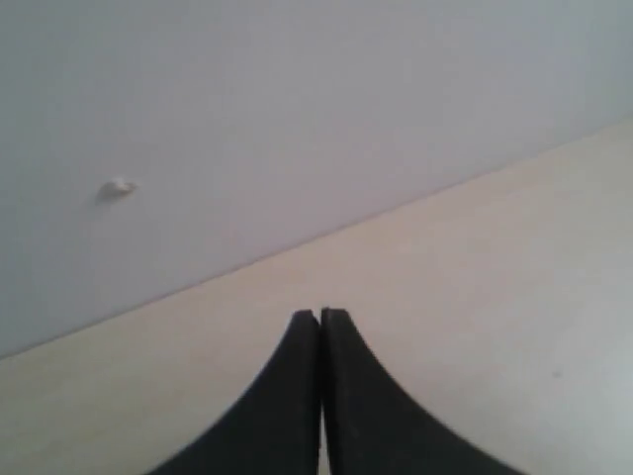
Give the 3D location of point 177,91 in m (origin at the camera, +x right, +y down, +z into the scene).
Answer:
(-0.094, -0.085, 0.334)

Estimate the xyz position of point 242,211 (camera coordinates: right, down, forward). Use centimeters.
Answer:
(-6.5, -0.4, 44.0)

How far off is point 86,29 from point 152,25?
0.037 m

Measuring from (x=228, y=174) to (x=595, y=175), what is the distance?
1.632ft

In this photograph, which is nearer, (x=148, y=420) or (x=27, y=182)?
(x=27, y=182)

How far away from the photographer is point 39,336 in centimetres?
40.9

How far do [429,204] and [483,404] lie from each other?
0.251 m

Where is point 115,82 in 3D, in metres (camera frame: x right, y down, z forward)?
(-0.125, -0.084, 0.308)

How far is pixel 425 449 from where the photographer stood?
63mm

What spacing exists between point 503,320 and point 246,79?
30.6 cm

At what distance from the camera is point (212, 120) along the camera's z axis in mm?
362

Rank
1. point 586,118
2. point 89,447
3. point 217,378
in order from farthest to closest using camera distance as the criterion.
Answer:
point 586,118
point 217,378
point 89,447

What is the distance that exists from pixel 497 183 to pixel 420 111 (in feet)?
0.643

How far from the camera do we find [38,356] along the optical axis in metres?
0.392

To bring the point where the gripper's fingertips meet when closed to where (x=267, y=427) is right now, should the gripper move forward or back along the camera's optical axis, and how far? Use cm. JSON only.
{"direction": "back", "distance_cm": 5.0}

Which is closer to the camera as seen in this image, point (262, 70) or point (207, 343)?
point (262, 70)

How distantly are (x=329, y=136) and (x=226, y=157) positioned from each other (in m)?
0.098

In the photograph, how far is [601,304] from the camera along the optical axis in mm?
463

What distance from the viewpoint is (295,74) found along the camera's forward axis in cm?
37.3

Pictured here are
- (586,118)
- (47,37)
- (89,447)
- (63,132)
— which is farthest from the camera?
(586,118)

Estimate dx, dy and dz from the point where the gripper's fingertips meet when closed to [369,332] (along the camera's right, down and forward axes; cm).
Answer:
(4.6, 7.0, 30.4)

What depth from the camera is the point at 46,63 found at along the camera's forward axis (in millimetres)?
282

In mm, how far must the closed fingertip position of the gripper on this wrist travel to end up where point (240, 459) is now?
59

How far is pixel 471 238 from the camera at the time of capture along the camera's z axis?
52.8 centimetres

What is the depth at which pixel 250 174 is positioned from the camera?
1.365ft

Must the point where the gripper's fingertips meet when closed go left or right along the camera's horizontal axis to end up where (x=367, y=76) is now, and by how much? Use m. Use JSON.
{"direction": "right", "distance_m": 0.043}
